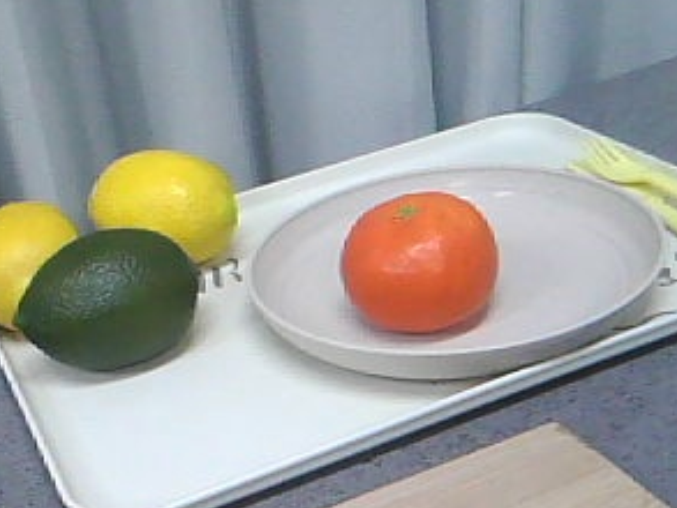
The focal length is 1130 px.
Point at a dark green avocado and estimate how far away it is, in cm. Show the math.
Position in the image: (109, 299)
Edge pixels: (56, 361), (174, 244)
Size in pixels = √((174 − 56)² + (361 − 244)²) = 166 px
Real size ≈ 7.7 cm
Depth = focal length × real size / size in pixels = 1130 × 7.7 / 166 = 52.4 cm
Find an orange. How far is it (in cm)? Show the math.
Position in the image: (419, 262)
Edge pixels: (343, 263), (497, 263)
Size in pixels = 497 − 343 = 154 px
Real size ≈ 6.9 cm
Depth = focal length × real size / size in pixels = 1130 × 6.9 / 154 = 50.6 cm
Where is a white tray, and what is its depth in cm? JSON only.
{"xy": [202, 405], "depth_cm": 51.0}
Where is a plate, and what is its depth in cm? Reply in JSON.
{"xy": [569, 278], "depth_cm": 55.7}
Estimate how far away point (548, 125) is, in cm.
70.8
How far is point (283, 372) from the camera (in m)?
0.522
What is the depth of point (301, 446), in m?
0.470
